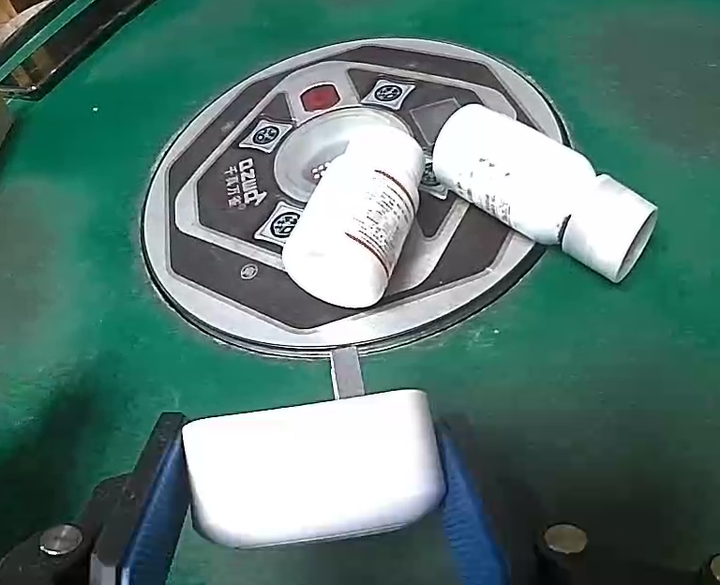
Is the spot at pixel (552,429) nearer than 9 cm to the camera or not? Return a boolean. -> False
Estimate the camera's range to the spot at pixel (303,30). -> 32.3 cm.
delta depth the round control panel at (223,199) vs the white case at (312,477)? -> 14.5 cm.
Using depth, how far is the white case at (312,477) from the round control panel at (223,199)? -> 17.1 cm.
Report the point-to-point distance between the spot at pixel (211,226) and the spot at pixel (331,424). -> 15.5 cm.
